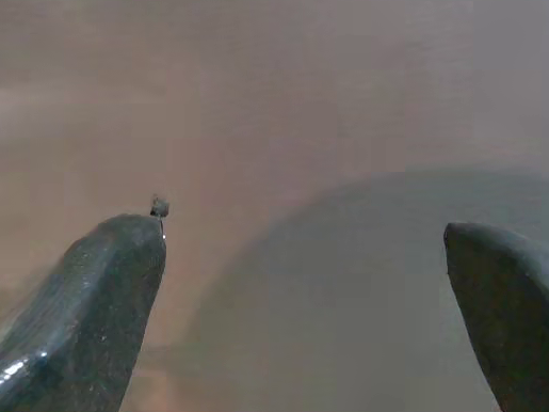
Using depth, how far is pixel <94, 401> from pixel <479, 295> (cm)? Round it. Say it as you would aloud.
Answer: seven centimetres
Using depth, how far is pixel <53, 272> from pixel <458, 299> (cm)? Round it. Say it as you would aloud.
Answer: eight centimetres
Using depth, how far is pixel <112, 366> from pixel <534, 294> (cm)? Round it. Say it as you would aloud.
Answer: seven centimetres
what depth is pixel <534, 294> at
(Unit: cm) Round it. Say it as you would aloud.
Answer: seven centimetres
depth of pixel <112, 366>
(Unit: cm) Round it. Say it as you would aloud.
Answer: seven centimetres
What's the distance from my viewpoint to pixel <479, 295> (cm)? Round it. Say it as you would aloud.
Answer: nine centimetres
